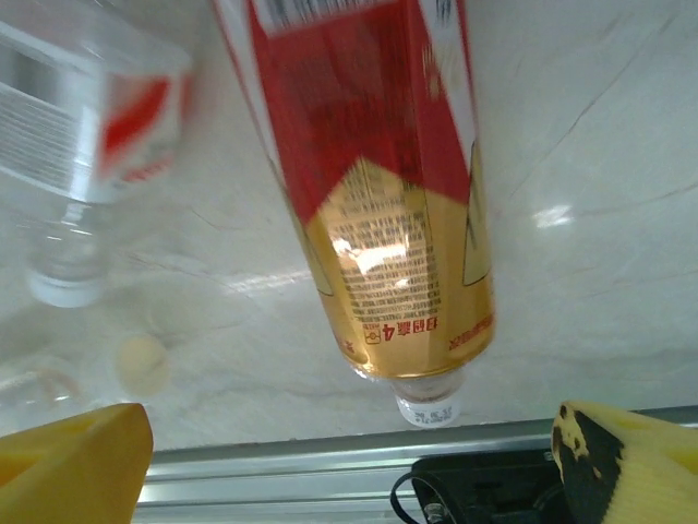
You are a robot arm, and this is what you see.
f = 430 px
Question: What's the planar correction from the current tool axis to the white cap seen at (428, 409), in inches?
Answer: Right: 1.3in, down: 2.4in

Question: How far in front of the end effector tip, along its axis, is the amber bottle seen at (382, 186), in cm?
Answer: ~4.6cm

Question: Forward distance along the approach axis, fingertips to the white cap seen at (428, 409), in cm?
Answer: ~6.5cm

